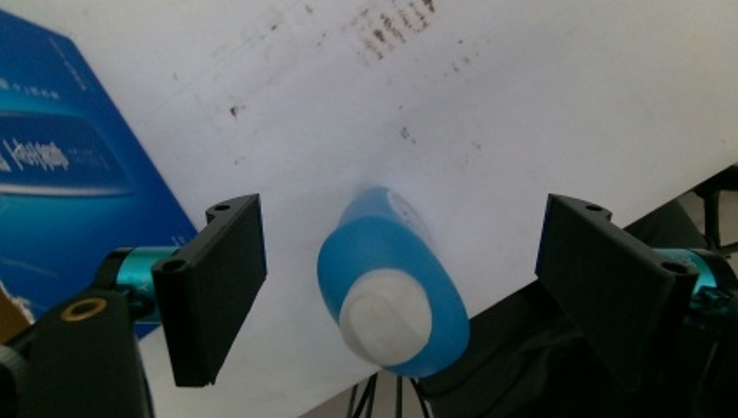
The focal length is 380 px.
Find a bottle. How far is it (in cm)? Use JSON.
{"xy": [390, 295], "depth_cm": 12.9}
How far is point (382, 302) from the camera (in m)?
0.13
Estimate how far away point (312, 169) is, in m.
0.32
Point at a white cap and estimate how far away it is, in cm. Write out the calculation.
Position in the image: (385, 321)
Edges: (385, 269), (385, 364)
Span in pixels = 364 - 269 = 95 px
Real span ~ 3.3 cm
Distance from the camera = focal length * real span / span in pixels = 380 * 3.3 / 95 = 13.2 cm
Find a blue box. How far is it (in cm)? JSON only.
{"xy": [87, 204], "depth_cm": 23.7}
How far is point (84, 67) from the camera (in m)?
0.31
